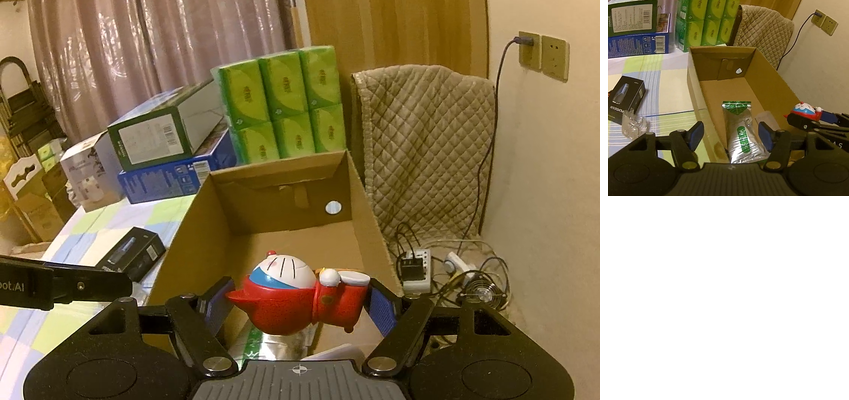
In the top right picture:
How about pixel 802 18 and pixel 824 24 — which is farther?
pixel 802 18

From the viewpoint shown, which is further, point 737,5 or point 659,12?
point 737,5

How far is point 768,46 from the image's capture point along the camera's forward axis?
0.815 m

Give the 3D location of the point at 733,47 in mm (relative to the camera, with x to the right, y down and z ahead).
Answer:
(14, -145, 395)

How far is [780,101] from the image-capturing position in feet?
1.211

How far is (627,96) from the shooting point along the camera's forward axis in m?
0.294

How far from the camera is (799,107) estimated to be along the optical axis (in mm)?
210

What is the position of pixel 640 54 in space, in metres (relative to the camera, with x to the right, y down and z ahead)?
(-0.339, -0.161, 0.456)

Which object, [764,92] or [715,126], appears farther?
[764,92]

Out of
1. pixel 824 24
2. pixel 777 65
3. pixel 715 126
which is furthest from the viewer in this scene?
pixel 777 65

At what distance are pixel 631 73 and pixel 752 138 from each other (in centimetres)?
42.1

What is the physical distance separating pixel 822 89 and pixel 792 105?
1.719ft

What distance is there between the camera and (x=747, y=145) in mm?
302

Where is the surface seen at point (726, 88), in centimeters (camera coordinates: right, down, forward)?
(-0.8, -3.1, 46.6)

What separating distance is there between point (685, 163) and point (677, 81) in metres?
0.401

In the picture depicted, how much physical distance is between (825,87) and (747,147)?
2.114 ft

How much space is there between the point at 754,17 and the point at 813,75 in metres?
0.477

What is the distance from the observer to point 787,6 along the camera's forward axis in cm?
68.8

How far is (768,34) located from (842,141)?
0.772 metres

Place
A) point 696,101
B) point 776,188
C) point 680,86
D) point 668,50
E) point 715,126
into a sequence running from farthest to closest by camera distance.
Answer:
point 668,50
point 680,86
point 715,126
point 696,101
point 776,188

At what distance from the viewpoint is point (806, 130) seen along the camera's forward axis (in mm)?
172

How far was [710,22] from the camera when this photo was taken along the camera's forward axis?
0.508 metres

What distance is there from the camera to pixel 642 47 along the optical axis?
0.435 m
